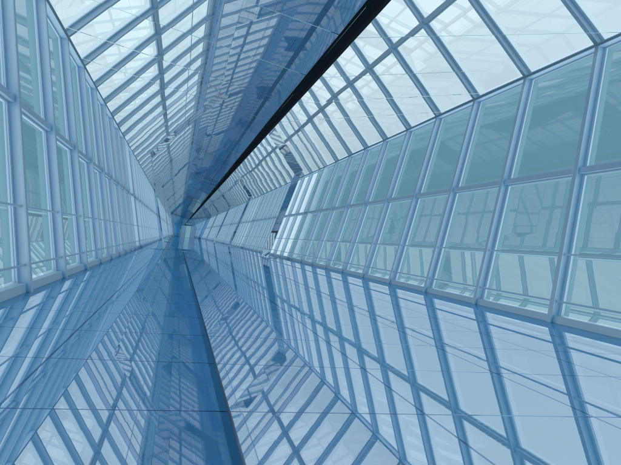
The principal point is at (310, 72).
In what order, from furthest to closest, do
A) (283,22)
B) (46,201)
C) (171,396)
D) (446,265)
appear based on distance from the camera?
(446,265) → (46,201) → (283,22) → (171,396)

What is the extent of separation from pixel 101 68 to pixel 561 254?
10345mm

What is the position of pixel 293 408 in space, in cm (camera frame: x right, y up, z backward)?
(-8, -167, -255)

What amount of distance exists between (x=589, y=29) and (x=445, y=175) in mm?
30721

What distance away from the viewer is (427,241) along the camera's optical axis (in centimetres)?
3327

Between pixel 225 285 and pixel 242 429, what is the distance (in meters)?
6.88

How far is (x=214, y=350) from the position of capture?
3687 millimetres

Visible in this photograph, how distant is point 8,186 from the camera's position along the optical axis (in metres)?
49.5

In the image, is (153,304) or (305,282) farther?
(305,282)

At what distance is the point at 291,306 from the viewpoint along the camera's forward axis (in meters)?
6.64

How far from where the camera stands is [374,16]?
257 inches

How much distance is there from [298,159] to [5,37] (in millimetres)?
15391

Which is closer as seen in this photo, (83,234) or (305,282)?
(83,234)

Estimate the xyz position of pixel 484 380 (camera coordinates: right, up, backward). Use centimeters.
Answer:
(118, -209, -348)

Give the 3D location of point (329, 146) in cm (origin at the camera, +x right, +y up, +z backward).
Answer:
(67, -260, -1811)

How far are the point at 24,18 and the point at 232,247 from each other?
2350 cm

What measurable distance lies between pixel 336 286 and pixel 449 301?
243 cm

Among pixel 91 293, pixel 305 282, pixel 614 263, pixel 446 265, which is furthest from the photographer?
pixel 614 263

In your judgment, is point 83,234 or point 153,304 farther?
point 83,234

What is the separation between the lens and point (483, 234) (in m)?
36.8

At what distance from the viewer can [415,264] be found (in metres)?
32.2

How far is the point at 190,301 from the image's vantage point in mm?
6283

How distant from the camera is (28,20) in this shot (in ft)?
97.2
